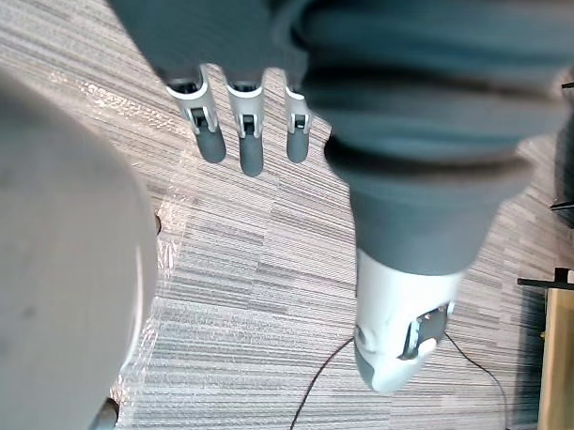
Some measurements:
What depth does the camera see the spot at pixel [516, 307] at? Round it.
99 centimeters
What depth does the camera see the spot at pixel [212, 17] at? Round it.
7 centimeters
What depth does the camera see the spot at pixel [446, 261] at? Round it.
8 centimeters
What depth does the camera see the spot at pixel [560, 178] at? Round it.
116 centimeters
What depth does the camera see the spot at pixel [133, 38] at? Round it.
8 centimeters
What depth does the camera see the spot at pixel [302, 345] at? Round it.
67 centimeters
